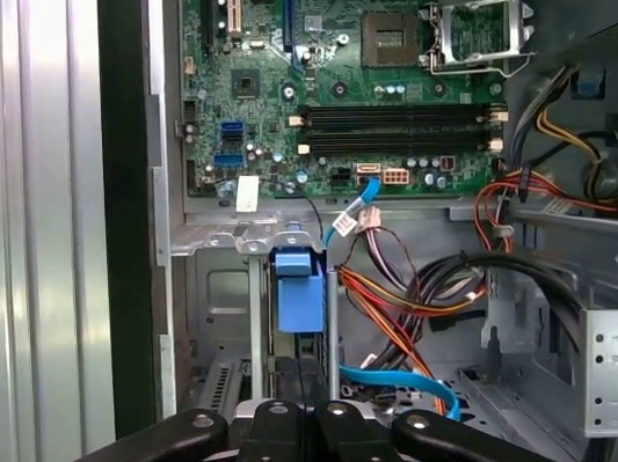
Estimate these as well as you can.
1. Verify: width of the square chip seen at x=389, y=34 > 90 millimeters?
No.
